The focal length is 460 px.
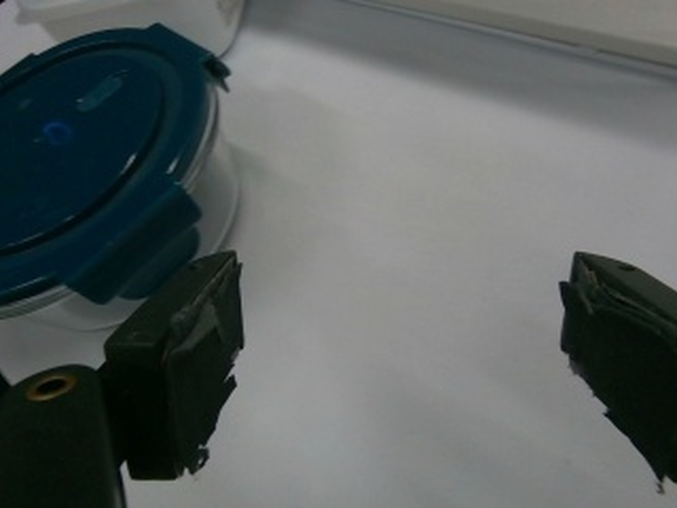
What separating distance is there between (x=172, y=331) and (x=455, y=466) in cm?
12.7

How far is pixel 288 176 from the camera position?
9.69 inches

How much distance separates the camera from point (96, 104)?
19.8 centimetres

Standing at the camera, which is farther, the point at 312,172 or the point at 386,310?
the point at 312,172

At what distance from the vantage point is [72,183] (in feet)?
0.581

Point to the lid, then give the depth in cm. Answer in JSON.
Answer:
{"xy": [43, 159], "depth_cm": 18.9}

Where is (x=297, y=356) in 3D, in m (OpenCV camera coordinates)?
(-0.017, 0.043, 0.195)

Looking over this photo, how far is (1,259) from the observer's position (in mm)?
169

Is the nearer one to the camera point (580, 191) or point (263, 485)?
point (263, 485)

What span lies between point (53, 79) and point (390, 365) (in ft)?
0.654

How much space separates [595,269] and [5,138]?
231 mm

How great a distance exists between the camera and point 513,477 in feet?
0.501

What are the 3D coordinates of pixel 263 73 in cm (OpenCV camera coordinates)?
(-4.7, -11.5, 29.5)

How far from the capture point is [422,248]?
0.204 m

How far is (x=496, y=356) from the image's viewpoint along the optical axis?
0.173m

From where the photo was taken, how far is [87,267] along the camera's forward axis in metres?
0.157

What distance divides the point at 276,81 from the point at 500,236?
0.173 metres

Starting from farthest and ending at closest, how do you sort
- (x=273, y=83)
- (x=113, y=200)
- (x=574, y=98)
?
1. (x=273, y=83)
2. (x=574, y=98)
3. (x=113, y=200)
